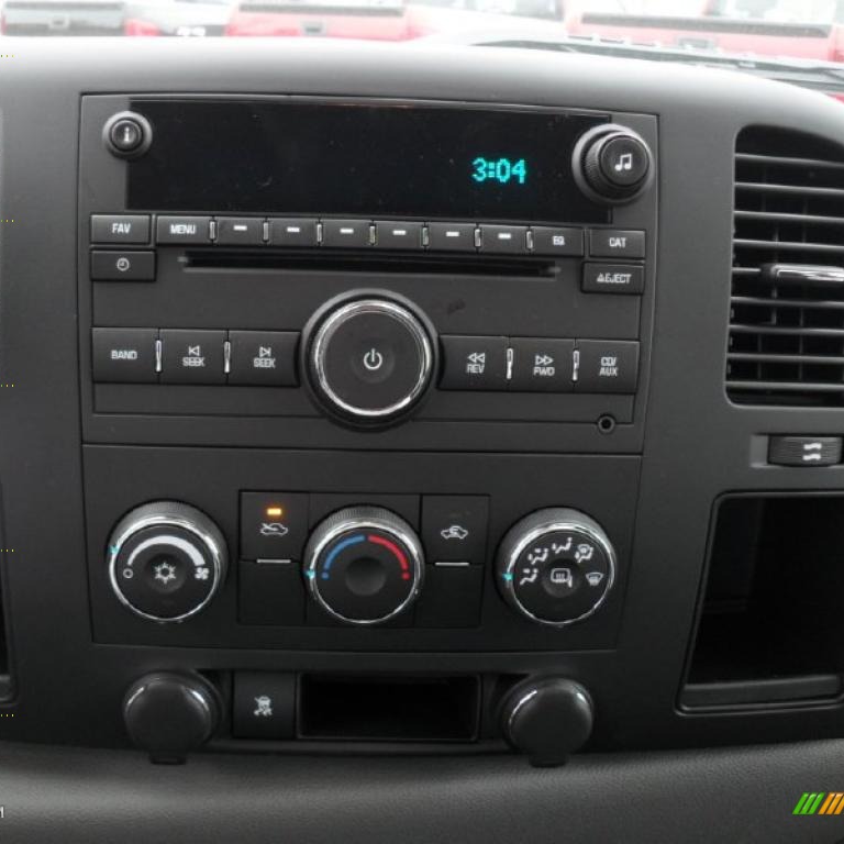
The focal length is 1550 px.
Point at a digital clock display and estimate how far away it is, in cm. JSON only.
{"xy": [361, 160], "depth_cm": 74.1}
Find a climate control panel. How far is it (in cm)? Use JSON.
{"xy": [357, 551], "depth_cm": 74.7}
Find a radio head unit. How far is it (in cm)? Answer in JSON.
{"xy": [363, 275], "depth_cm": 74.6}
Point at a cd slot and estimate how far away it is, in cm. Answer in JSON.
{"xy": [369, 262], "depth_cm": 74.6}
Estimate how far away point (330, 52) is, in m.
0.744
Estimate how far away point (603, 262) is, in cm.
75.3
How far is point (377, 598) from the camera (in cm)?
75.0
